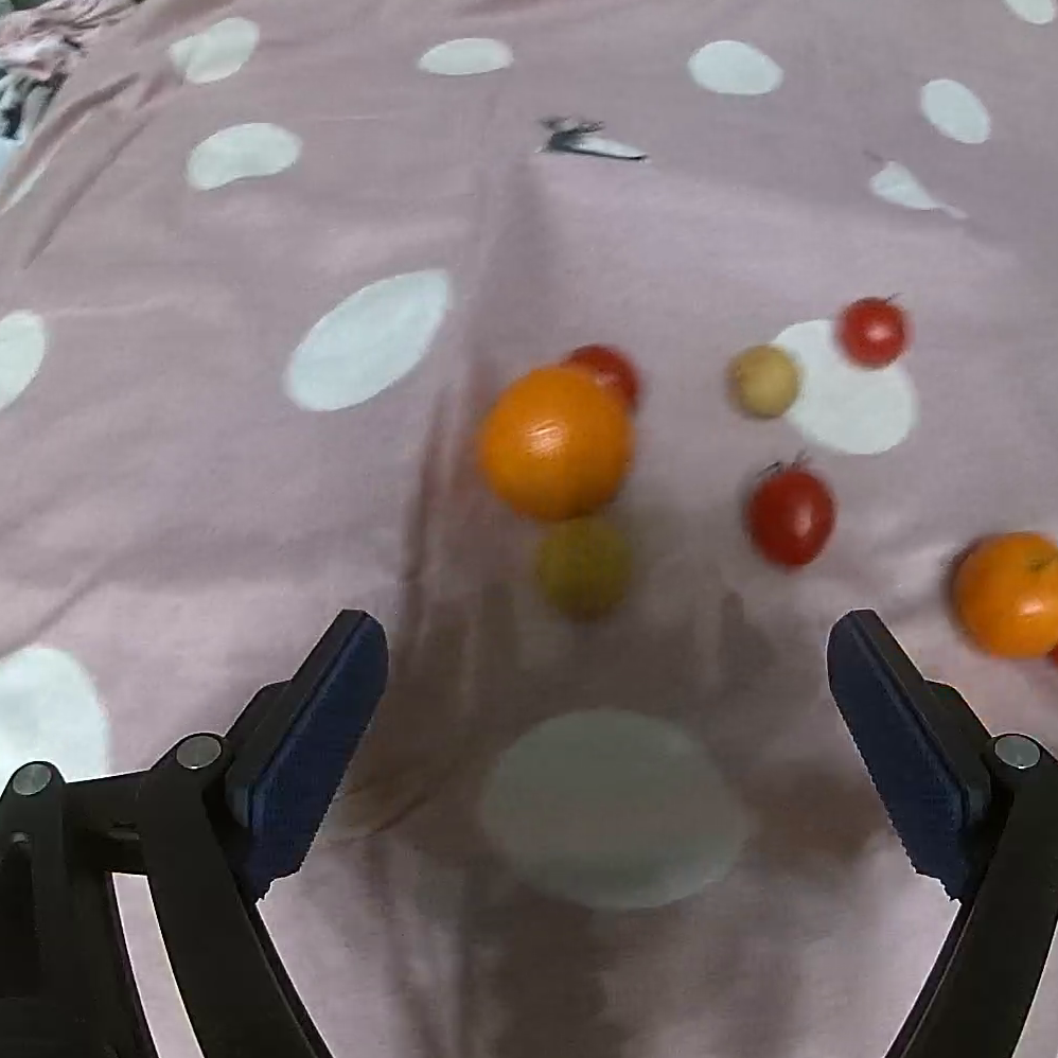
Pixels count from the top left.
If the tan round fruit at (765, 373) tows the yellow fruit at (583, 565) behind it, which way is the pair heading in the image, right or left?
right
If you trim the photo inward from its left edge, which gets cut off first, the tan round fruit at (765, 373) or the yellow fruit at (583, 565)?
the yellow fruit
